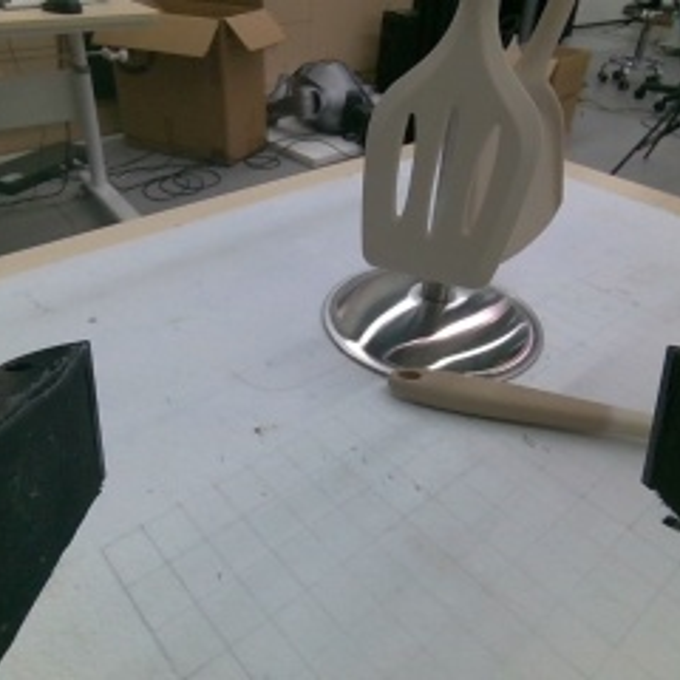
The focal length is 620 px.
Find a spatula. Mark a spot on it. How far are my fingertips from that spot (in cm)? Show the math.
Where the fingertips would meet: at (364, 379), depth ≈ 11.4 cm
Spatula: at (434, 236), depth ≈ 30.6 cm
Forward = object depth − fingertip depth = 30.6 − 11.4 = 19.2 cm
Right of the fingertips ≈ 5.1 cm
Down from the fingertips ≈ -5.8 cm
Total distance = √(forward² + right² + down²) = √(19.2² + 5.1² + (-5.8)²) = 20.7 cm
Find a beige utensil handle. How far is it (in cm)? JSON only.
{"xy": [446, 389], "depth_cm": 34.3}
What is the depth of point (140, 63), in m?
2.29
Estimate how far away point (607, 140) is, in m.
2.74
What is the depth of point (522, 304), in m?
0.44
